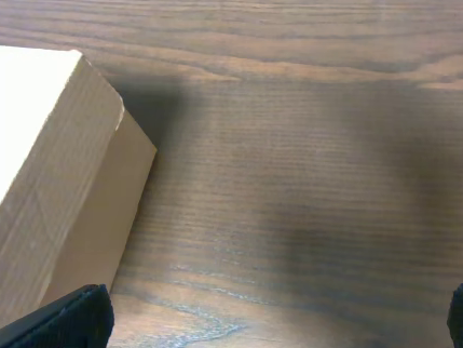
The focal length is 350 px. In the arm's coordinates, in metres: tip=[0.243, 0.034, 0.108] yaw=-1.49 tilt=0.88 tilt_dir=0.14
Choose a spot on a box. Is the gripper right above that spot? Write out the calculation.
Box: at (45, 149)
Going straight down, the gripper lands at: (292, 331)
Offset right in the image ≈ -0.103 m
Offset up in the image ≈ 0.068 m
Image right, in the arm's axes = (cos(yaw), sin(yaw)) = (cos(-1.49), sin(-1.49)) = (0.081, -0.997)
Image up, in the arm's axes = (-sin(yaw), cos(yaw)) = (0.997, 0.081)
Move = offset right × image right + offset up × image up = -0.103 × (0.081, -0.997) + 0.068 × (0.997, 0.081) = (0.059, 0.108) m
Target = tip + move = (0.243, 0.034) + (0.059, 0.108) = (0.302, 0.142) m
Distance to move = √(0.059² + 0.108²) = 0.123 m
Lined up (within 0.02 m)? 0.123 ≥ 0.02, so no
